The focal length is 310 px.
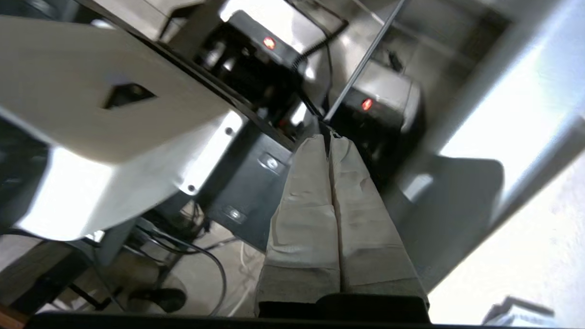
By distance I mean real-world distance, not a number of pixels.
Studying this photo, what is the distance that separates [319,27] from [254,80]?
0.832 ft

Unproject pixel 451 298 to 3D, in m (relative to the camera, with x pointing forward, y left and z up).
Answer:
(0.467, -0.245, -0.206)

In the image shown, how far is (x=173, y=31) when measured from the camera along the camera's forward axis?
37.18 inches

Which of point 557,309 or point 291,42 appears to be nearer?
point 557,309

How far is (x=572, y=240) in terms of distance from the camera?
0.436 meters

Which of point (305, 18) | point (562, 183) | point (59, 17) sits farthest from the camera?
point (305, 18)

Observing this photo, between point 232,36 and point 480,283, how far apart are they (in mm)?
869

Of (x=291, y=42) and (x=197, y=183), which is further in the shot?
(x=291, y=42)

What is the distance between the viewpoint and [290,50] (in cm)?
92.0

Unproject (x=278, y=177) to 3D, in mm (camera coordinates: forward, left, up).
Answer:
(391, 18, -16)

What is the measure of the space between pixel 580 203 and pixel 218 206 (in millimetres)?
497

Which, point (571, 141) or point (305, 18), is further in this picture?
point (305, 18)

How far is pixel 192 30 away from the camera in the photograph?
3.068 ft

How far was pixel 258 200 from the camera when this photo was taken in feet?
1.317

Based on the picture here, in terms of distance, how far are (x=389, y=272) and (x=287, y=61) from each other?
3.031ft

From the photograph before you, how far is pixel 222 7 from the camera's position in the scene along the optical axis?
0.896 meters

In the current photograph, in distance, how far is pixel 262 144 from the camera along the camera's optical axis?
1.240 feet

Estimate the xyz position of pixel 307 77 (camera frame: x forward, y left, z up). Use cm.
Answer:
(95.0, -4.7, 26.7)

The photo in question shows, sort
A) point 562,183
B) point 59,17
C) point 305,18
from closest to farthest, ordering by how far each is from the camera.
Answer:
point 59,17 → point 562,183 → point 305,18

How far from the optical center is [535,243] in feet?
1.433

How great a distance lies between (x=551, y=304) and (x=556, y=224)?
0.461 ft

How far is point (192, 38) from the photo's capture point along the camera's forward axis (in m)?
0.940

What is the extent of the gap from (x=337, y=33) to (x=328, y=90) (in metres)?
0.168
